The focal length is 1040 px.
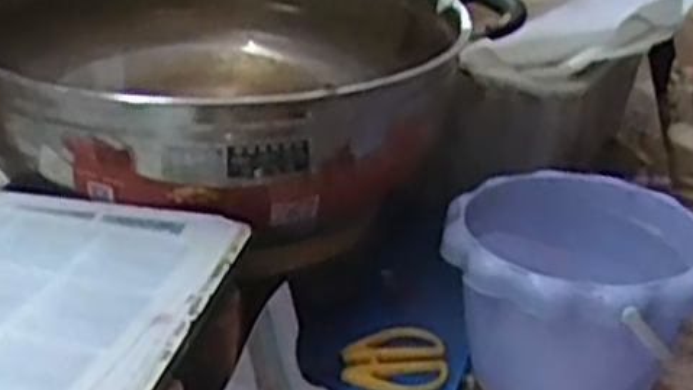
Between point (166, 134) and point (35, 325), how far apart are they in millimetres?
121

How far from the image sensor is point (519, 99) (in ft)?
2.428

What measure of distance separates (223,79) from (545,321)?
31.0 cm

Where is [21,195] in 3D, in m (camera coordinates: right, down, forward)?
(-0.178, 0.000, 0.567)

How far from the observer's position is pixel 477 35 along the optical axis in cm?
68.5

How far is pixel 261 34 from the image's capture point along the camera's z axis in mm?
758

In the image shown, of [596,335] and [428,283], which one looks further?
[428,283]

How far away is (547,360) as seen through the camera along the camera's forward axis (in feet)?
1.887

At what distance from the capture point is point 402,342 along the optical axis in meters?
0.652

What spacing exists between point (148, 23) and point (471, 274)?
1.123 ft

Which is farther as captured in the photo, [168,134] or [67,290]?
[168,134]

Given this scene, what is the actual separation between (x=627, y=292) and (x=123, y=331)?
0.252 m

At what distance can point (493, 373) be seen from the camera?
2.048 feet

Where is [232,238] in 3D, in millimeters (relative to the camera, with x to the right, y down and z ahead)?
(-57, 22, 519)

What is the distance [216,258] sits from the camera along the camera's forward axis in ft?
1.646

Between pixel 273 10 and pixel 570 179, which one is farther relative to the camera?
pixel 273 10

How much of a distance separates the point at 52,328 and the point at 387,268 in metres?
0.323

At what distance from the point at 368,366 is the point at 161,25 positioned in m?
0.304

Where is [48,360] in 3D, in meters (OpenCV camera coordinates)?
(-0.126, 0.070, 0.435)

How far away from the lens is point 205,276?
48.8cm

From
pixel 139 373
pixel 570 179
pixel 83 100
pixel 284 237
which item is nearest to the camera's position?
pixel 139 373

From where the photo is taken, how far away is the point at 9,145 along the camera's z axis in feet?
1.895

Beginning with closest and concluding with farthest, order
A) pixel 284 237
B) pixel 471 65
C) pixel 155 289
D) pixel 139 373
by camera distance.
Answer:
pixel 139 373, pixel 155 289, pixel 284 237, pixel 471 65
